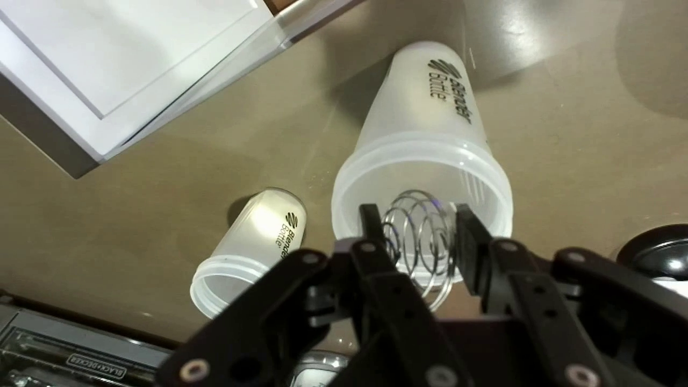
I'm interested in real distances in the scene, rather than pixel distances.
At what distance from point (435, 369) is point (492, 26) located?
11.89 inches

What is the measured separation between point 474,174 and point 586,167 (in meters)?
0.254

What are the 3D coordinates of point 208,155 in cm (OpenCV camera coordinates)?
(-15.2, -4.3, 43.5)

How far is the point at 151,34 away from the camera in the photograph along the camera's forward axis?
699 millimetres

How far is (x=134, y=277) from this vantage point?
2.020 ft

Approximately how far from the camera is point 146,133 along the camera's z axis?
0.437 m

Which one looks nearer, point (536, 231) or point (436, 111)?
point (436, 111)

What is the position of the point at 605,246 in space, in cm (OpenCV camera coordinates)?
(27.7, 5.5, 42.2)

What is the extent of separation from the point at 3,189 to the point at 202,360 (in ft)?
2.051

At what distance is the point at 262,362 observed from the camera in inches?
3.28

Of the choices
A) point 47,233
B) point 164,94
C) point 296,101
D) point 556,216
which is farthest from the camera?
point 164,94

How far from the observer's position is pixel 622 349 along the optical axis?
107 millimetres

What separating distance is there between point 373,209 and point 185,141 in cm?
33.3

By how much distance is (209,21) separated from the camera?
2.845ft

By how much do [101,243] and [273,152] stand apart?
1.112 ft

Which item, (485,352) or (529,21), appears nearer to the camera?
(485,352)

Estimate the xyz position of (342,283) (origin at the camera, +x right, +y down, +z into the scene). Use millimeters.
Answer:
(-1, 27, 119)

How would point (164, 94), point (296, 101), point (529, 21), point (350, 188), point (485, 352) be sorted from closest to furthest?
point (485, 352) < point (350, 188) < point (529, 21) < point (296, 101) < point (164, 94)

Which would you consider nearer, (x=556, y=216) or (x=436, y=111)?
(x=436, y=111)

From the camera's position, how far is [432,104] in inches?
8.57

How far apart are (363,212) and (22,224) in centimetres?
63.7

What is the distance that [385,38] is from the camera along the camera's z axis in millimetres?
325

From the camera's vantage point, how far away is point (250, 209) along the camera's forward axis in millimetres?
425
